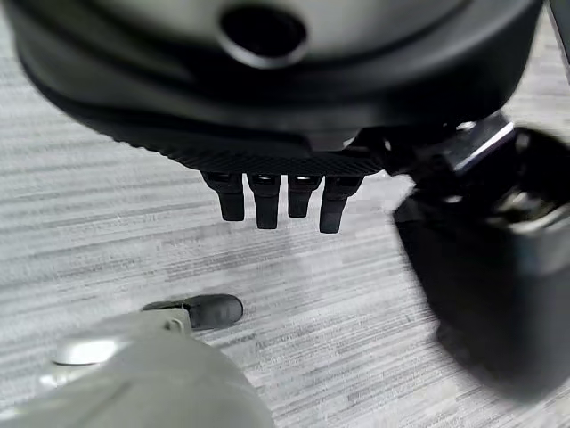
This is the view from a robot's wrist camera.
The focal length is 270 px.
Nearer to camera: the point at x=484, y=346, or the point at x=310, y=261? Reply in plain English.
Looks like the point at x=484, y=346.
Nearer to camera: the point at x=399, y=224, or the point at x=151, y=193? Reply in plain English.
Looks like the point at x=399, y=224.
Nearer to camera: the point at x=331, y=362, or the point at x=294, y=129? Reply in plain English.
Looks like the point at x=294, y=129.
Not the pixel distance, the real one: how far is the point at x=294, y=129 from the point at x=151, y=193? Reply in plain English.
About 60 cm apart.
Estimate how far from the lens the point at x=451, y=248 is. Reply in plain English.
10 cm from the camera.
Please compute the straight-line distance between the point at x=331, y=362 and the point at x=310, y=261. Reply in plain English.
About 23 cm.
